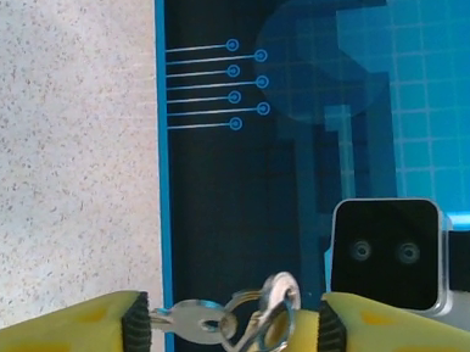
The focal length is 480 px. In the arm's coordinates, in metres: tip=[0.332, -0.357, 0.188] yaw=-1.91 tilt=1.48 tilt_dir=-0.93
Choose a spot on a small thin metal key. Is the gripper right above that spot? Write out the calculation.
Small thin metal key: pixel (186, 318)
Going straight down, the gripper lands at: (231, 316)
Error right in the image ≈ 0.008 m (as if seen from straight overhead; perspective puts the point's pixel left of the landing spot)
Error up in the image ≈ 0.001 m
Image right, in the arm's axes = (cos(yaw), sin(yaw)) = (cos(-1.91), sin(-1.91)) = (-0.333, -0.943)
Image up, in the arm's axes = (-sin(yaw), cos(yaw)) = (0.943, -0.333)
Move = error right × image right + error up × image up = 0.008 × (-0.333, -0.943) + 0.001 × (0.943, -0.333) = (-0.002, -0.008) m
New position = tip + move = (0.332, -0.357) + (-0.002, -0.008) = (0.330, -0.365) m
Distance to move = √((-0.002)² + (-0.008)²) = 0.008 m
Lined up (within 0.02 m)? 0.008 < 0.02, so yes
